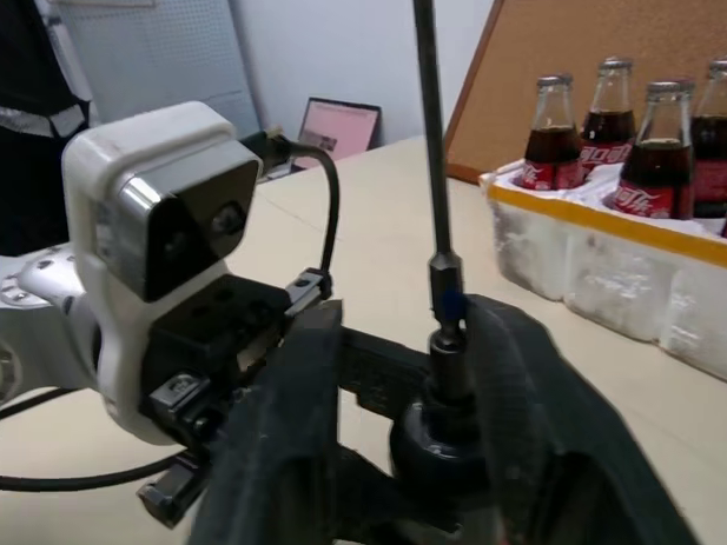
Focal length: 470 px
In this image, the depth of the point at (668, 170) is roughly 32cm.
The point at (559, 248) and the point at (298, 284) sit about 28cm from each other.
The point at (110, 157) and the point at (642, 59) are 60cm apart.
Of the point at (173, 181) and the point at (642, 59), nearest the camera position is the point at (173, 181).
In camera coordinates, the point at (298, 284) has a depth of 18cm.
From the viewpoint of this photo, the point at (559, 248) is 38cm away.
